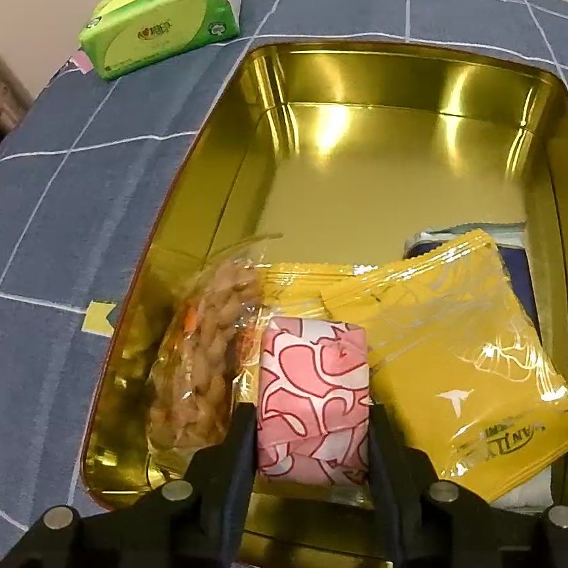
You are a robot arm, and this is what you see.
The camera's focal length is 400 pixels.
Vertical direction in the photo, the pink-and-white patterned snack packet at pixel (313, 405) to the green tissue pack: up.
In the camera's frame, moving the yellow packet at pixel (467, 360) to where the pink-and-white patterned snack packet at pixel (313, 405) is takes 4.9cm left, 0.9cm down and 1.7cm back.
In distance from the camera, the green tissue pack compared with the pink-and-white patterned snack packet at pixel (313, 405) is farther.
